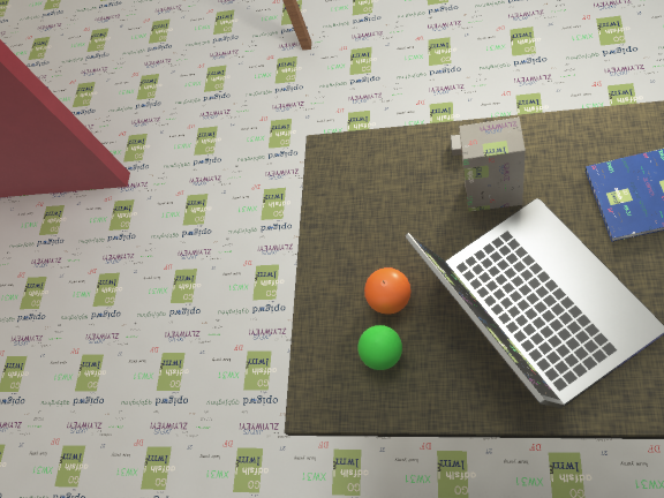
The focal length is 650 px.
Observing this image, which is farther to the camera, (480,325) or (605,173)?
(605,173)

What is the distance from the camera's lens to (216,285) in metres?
2.101

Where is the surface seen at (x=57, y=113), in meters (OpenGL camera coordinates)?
(-0.831, 0.410, -1.979)

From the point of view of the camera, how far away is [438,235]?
3.860ft

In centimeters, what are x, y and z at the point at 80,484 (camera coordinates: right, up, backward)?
(-73.7, -69.0, -192.8)

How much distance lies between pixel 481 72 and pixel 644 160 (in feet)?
3.828

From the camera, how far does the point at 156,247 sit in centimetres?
221.6

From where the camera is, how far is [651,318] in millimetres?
1021

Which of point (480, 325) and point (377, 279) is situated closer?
point (480, 325)

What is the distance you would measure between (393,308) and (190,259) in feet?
3.991

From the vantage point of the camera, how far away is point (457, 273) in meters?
1.126

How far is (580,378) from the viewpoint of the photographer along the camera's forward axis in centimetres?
100.9

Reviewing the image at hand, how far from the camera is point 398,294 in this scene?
1081mm

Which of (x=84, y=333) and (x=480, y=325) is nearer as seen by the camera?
(x=480, y=325)

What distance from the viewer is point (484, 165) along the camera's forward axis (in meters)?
1.042

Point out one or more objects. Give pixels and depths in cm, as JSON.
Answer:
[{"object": "laptop", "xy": [546, 303], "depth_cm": 106.7}, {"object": "box", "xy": [493, 164], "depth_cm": 104.0}, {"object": "ball", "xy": [379, 347], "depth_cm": 104.2}]

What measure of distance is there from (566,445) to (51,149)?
1.790 metres

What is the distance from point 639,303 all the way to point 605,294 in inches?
1.99
